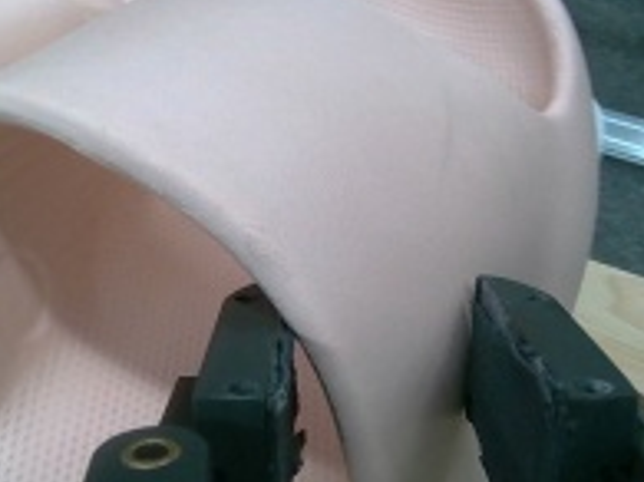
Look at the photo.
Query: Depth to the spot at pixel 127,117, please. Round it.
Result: 9 centimetres.
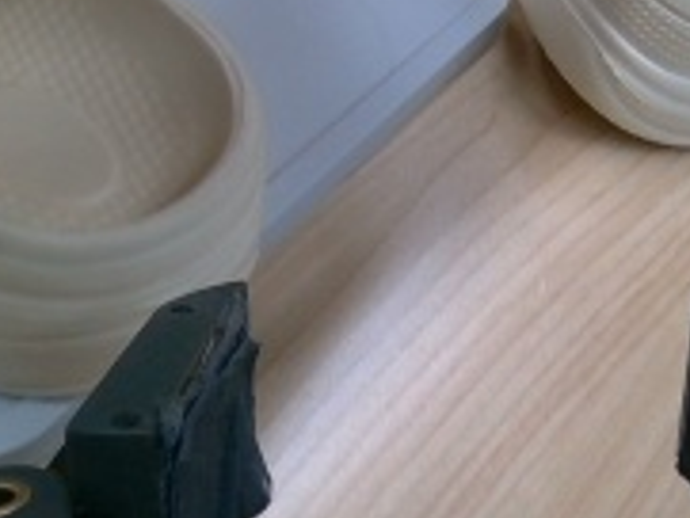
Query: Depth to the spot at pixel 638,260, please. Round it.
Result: 25 centimetres.
